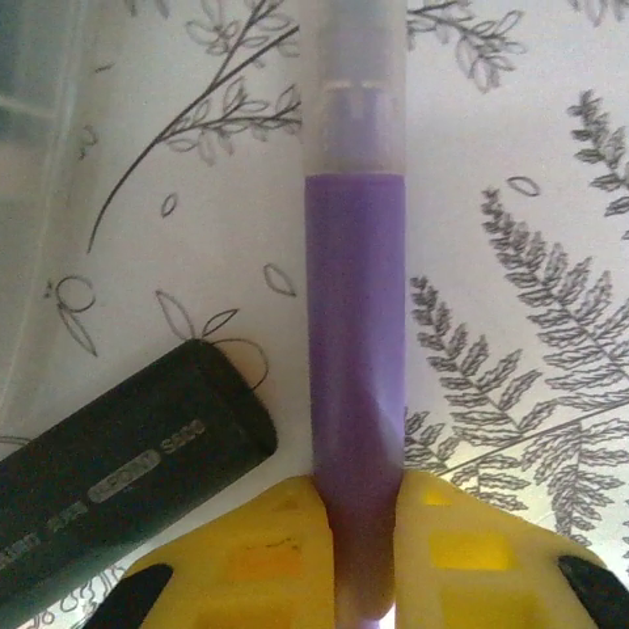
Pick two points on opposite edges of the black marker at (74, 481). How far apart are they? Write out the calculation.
Actual size ≈ 2.5 cm
Edge pixels: (43, 434), (124, 555)
Size in the image = √((124 − 43)² + (555 − 434)²) = 146 px
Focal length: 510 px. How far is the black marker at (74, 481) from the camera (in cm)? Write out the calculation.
Distance from the camera = focal length × actual size / size in the image = 510 × 2.5 / 146 = 8.7 cm
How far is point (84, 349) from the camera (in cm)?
9.1
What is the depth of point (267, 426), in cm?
8.7
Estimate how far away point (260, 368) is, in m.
0.09
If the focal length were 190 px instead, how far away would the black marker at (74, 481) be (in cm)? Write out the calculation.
Distance from the camera = focal length × actual size / size in the image = 190 × 2.5 / 146 = 3.3 cm
